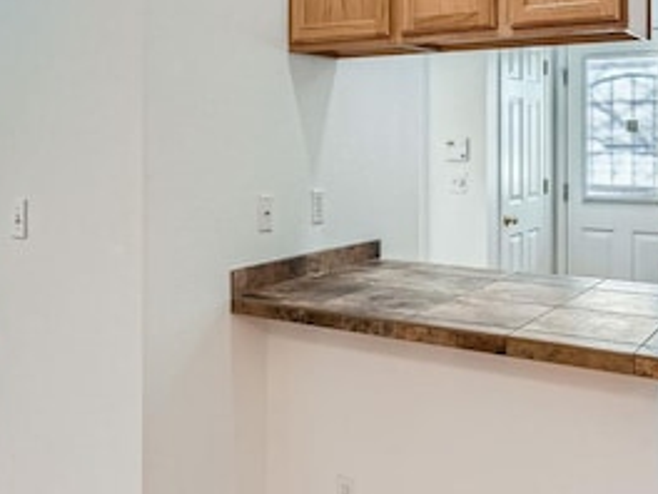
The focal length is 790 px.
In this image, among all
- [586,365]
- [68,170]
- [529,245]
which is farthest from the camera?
[529,245]

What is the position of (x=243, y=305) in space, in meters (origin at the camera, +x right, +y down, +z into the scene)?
(-0.25, 0.16, 2.45)

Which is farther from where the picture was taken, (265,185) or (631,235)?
(631,235)

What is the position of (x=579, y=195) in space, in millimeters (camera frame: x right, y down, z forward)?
(1729, -361, 5382)

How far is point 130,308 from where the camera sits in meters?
2.20

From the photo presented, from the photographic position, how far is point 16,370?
99.4 inches

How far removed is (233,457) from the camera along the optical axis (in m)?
2.55

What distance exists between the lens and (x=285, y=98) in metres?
2.59

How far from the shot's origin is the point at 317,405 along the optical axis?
254 centimetres

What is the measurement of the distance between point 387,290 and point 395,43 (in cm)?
77

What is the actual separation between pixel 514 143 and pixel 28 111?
3094 millimetres

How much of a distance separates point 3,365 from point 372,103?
1.52m

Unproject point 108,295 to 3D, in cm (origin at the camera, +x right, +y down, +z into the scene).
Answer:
(-60, 12, 225)

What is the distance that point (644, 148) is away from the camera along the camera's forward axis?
16.7ft

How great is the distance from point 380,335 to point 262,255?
53cm

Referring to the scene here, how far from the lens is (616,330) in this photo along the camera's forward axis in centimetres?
200

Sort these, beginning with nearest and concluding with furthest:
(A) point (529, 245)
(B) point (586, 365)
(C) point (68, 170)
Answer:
(B) point (586, 365) → (C) point (68, 170) → (A) point (529, 245)

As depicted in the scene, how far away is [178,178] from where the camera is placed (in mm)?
2233

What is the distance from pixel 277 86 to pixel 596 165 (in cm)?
339

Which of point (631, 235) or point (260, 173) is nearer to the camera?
point (260, 173)

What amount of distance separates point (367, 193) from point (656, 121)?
2.91 metres

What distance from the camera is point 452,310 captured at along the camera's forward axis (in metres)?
2.26

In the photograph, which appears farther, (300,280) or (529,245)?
(529,245)
